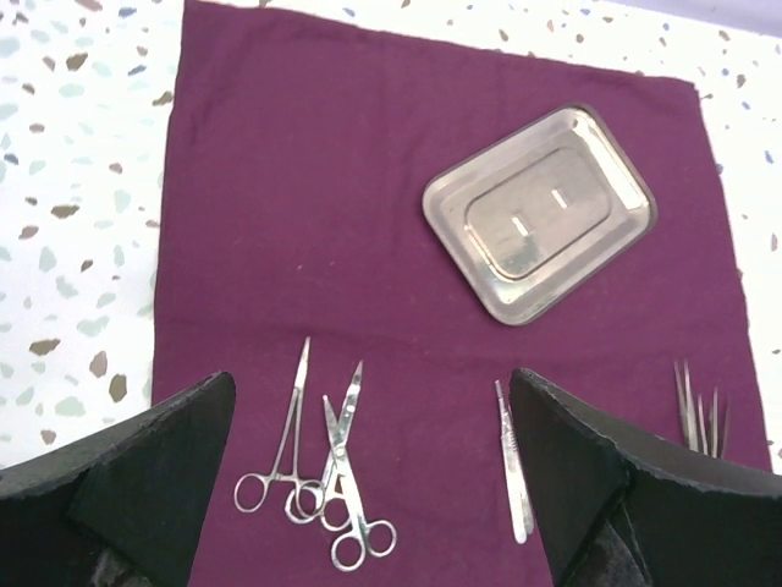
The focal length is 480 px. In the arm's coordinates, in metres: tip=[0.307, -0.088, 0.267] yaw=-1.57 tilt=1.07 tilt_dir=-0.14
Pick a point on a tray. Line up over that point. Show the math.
Tray: at (539, 214)
Where the gripper would land: (307, 391)
Gap right in the image ~ 0.229 m
Gap up in the image ~ 0.179 m
Image right, in the arm's axes = (cos(yaw), sin(yaw)) = (cos(-1.57), sin(-1.57)) = (0.001, -1.000)
Image up, in the arm's axes = (-sin(yaw), cos(yaw)) = (1.000, 0.001)
Move = gap right * image right + gap up * image up = 0.229 * (0.001, -1.000) + 0.179 * (1.000, 0.001) = (0.179, -0.229) m
New position = tip + move = (0.307, -0.088) + (0.179, -0.229) = (0.486, -0.317) m
Length of the move = sqrt(0.179**2 + (-0.229)**2) = 0.291 m
Lined up to begin with (within 0.02 m)? 0.291 >= 0.02, so no
